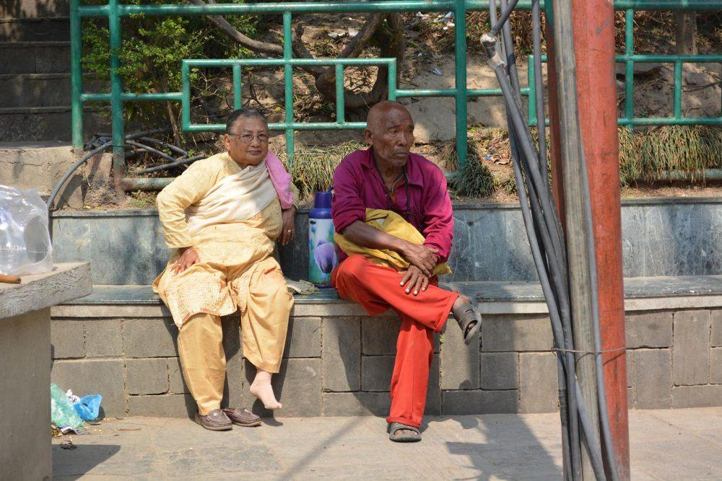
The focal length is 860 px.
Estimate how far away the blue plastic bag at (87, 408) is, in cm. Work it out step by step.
Endpoints: (74, 408), (101, 408)
Actual size ≈ 14.6 cm
Apparent size = 101 - 74 = 27 px
Distance = focal length × actual size / apparent size = 860 × 14.6 / 27 = 465.0 cm
